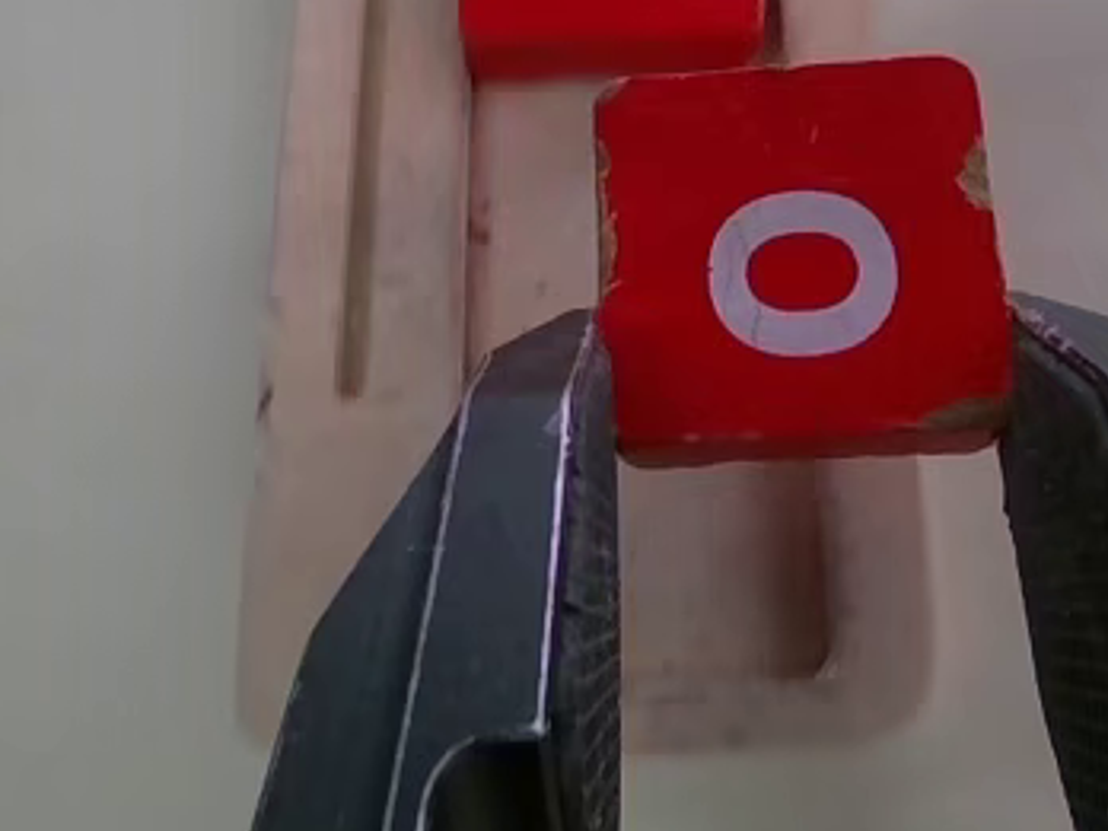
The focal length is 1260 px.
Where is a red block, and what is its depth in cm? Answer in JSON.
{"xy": [800, 259], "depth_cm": 9.7}
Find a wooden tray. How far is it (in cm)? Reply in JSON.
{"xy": [431, 230], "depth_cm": 12.6}
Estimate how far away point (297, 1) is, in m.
0.14
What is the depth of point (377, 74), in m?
0.13
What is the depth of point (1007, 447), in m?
0.09
